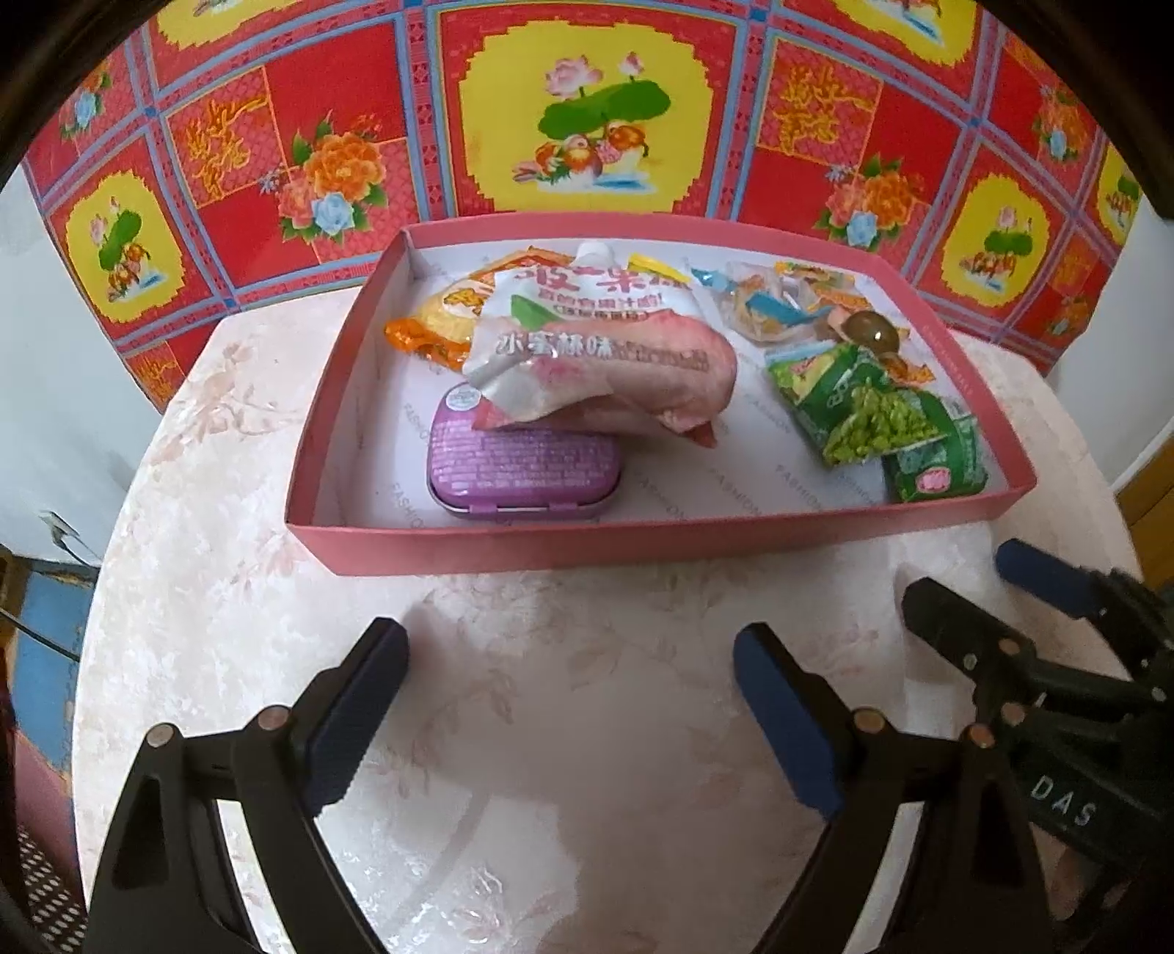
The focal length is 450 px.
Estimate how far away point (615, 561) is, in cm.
12.3
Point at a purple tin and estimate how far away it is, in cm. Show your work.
Location: (525, 463)
Endpoints: (428, 436), (601, 503)
Size in the image = sqrt((601 - 428)^2 + (503 - 436)^2) = 186 px
Actual size: about 5.6 cm
Distance from the camera = focal length * actual size / size in the image = 450 * 5.6 / 186 = 13.5 cm
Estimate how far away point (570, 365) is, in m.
0.10
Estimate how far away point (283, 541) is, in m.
0.13
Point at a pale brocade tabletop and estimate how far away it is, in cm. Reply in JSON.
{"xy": [573, 734], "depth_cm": 10.5}
